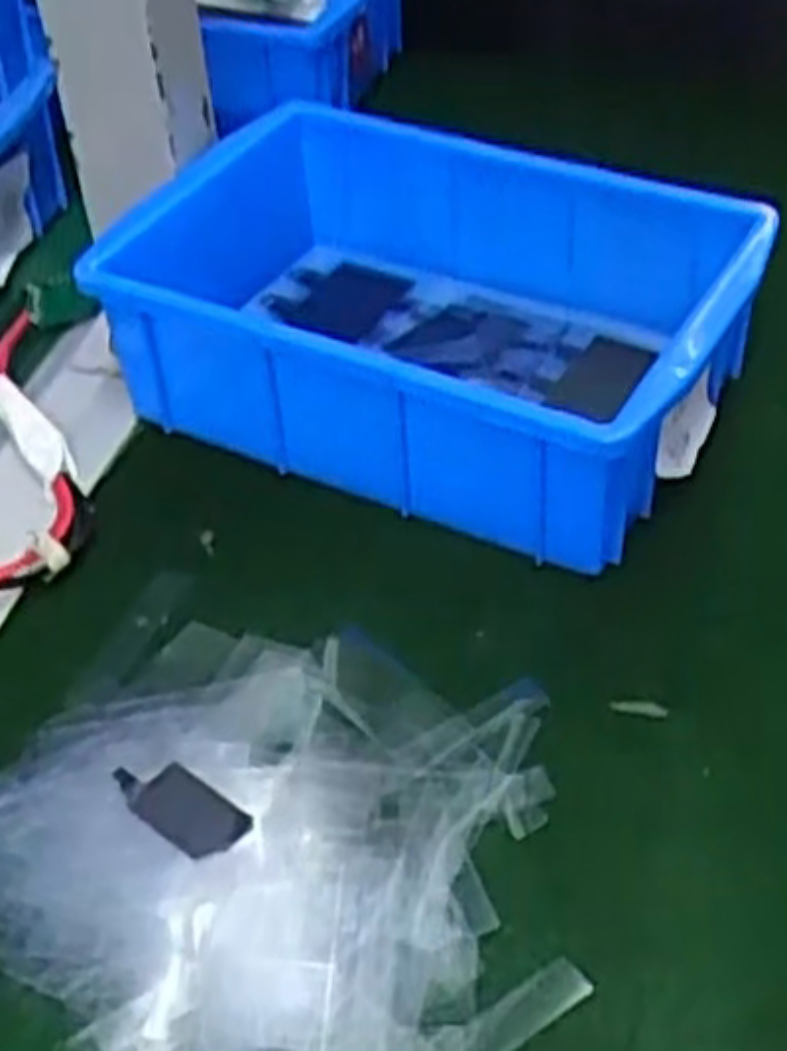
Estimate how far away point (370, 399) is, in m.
0.441
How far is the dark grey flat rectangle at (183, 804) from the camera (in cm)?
37.0
